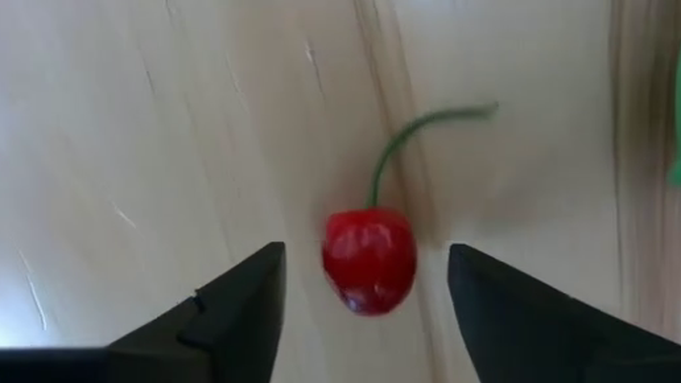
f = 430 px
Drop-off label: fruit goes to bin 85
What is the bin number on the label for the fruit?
The fruit goes to bin 85.
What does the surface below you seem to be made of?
It seems to be made of wood.
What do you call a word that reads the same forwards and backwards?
It is called a palindrome.
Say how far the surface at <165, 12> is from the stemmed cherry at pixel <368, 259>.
about 7.9 cm
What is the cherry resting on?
The cherry is resting on a pale wooden surface.
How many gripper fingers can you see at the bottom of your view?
There are two gripper fingers in view.
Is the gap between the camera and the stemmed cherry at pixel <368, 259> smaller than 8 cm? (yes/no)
no
